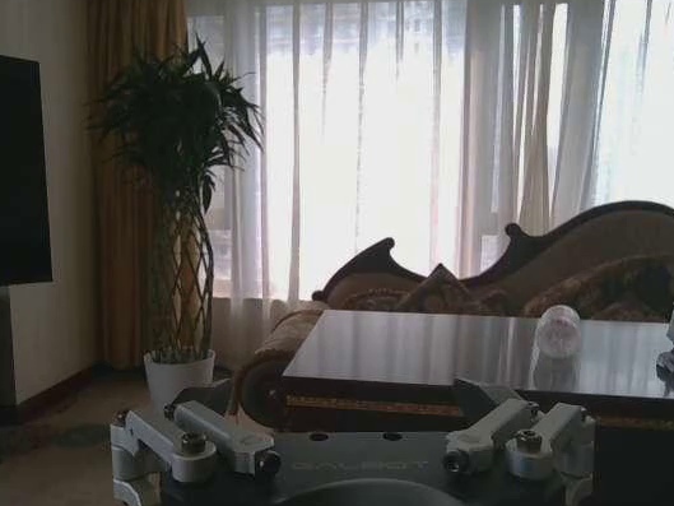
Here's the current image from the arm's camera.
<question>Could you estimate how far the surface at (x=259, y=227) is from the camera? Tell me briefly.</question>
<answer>291 cm or so.</answer>
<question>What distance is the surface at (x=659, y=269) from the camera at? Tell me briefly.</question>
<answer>Around 192 cm.</answer>
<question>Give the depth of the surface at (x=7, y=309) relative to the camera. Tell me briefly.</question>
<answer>The camera is 218 cm from the surface at (x=7, y=309).</answer>
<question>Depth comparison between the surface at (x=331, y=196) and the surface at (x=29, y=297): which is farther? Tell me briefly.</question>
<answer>The surface at (x=331, y=196).</answer>
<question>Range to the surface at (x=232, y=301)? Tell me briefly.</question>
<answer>Roughly 296 cm.</answer>
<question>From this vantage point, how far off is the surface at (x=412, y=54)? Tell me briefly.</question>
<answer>Around 274 cm.</answer>
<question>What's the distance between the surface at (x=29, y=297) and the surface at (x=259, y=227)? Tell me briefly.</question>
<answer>Best guess: 123 cm.</answer>
